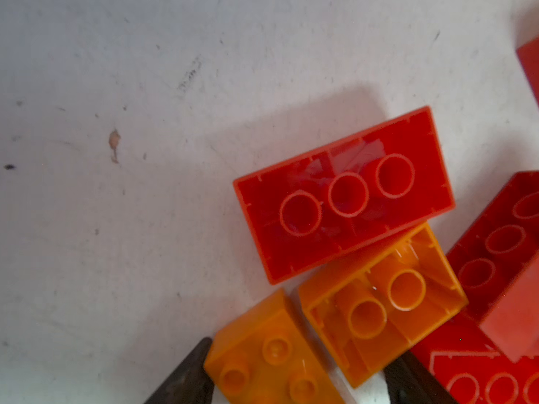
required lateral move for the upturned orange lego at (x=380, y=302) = right
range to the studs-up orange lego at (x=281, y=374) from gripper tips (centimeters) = 1.8
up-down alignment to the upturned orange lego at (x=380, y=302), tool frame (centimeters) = up 2.7
